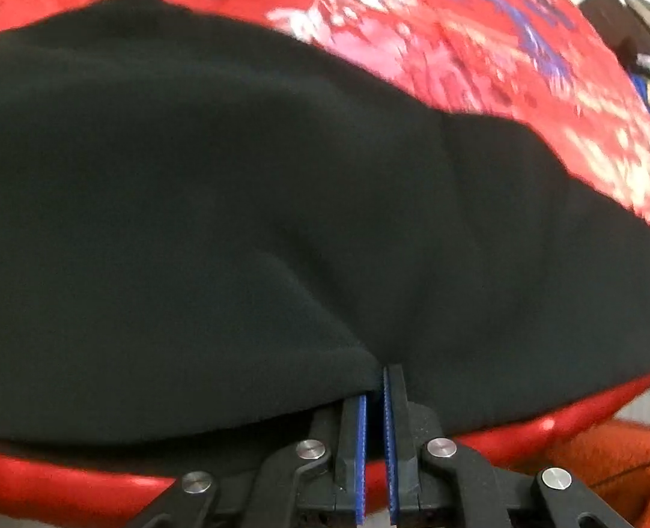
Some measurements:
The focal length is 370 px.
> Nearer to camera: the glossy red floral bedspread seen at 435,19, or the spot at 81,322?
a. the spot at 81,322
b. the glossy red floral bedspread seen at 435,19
a
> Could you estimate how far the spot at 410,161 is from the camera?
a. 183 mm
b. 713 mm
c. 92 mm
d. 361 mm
a
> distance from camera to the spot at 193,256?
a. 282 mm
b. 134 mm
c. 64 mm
b
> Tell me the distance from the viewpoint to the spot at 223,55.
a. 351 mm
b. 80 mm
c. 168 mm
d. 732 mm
c
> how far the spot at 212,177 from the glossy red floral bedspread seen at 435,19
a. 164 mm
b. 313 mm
b
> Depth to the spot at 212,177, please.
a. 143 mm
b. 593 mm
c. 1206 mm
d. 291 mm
a
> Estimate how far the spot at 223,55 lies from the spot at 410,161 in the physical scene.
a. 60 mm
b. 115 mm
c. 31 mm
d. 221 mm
b
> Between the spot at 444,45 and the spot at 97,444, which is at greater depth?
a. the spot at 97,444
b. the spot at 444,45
b
